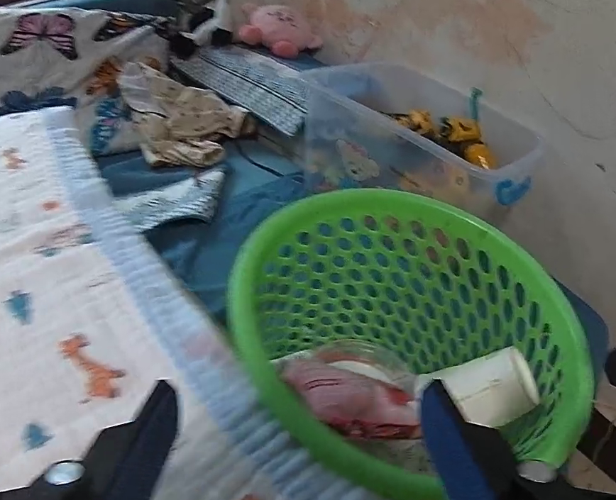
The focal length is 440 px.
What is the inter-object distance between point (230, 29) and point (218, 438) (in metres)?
1.132

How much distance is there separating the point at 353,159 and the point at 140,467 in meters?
0.761

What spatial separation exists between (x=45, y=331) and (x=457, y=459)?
23.9 cm

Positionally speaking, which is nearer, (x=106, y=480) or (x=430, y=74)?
(x=106, y=480)

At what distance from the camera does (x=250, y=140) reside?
1.074m

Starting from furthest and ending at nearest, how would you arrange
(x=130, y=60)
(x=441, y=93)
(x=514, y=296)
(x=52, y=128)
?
(x=130, y=60)
(x=441, y=93)
(x=52, y=128)
(x=514, y=296)

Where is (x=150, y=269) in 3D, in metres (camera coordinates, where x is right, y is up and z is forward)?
(-0.106, -0.012, 0.281)

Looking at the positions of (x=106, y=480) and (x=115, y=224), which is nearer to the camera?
(x=106, y=480)

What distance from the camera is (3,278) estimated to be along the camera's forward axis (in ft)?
0.824

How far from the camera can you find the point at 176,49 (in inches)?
44.90

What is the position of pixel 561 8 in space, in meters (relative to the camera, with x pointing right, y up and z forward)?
(0.482, 0.465, 0.635)

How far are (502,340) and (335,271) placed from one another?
0.555ft

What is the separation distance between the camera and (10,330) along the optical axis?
0.221 m

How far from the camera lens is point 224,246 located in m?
0.759

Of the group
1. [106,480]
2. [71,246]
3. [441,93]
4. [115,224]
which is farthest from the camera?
[441,93]

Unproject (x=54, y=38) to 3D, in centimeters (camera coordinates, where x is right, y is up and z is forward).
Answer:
(-63.5, 54.9, 87.9)

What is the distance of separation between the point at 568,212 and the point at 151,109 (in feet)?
3.174

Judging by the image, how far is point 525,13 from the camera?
695 millimetres

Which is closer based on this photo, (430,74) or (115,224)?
(115,224)

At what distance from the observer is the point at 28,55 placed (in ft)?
2.767

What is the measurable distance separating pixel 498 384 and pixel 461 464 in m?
0.232

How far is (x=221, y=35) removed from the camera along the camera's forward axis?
3.546 feet

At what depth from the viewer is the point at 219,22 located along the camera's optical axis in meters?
1.059
